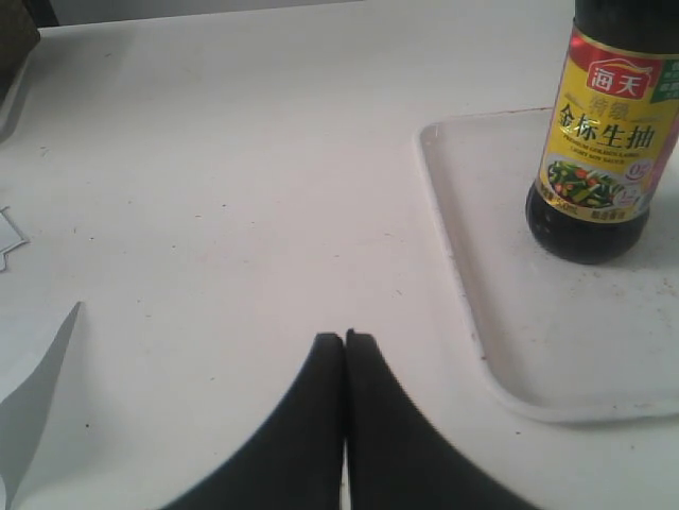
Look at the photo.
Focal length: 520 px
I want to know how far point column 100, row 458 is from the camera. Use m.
0.247 m
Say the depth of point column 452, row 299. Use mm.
301 mm
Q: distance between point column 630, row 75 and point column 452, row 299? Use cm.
14.2 cm
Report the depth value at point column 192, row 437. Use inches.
9.9 in
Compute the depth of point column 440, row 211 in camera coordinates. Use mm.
351 mm
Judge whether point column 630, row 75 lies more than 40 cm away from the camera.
nope
